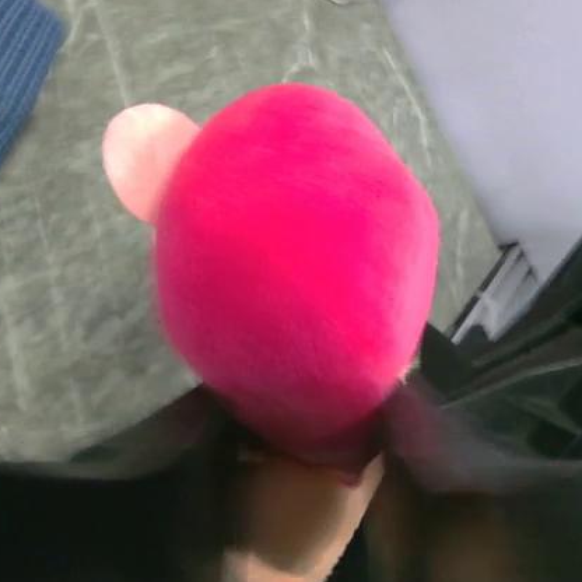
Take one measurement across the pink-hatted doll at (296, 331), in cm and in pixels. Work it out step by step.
True span ≈ 4.7 cm
Endpoints: (188, 364), (433, 290)
Span in pixels = √((433 − 188)² + (364 − 290)²) = 256 px
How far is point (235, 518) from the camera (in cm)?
11.4
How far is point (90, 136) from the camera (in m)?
0.370
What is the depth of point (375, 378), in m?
0.097
